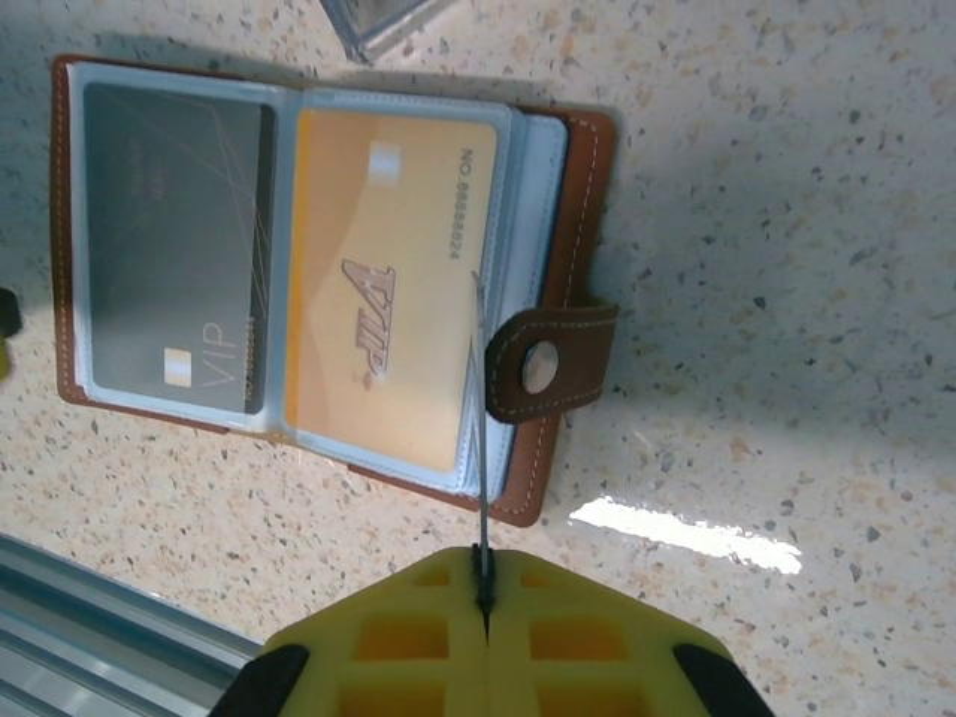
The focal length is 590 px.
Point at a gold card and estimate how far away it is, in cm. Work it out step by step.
Location: (393, 190)
Edge pixels: (369, 449), (399, 116)
Apparent size = sqrt((399 - 369)**2 + (449 - 116)**2) = 334 px
Actual size ~ 8.5 cm
Distance from the camera = focal length * actual size / apparent size = 590 * 8.5 / 334 = 15.0 cm
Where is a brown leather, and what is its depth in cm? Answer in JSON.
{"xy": [578, 332], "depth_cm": 12.3}
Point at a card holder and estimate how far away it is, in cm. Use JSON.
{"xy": [526, 493], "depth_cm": 15.2}
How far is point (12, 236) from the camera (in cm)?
21.2
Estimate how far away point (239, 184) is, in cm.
15.5
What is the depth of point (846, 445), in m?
0.129
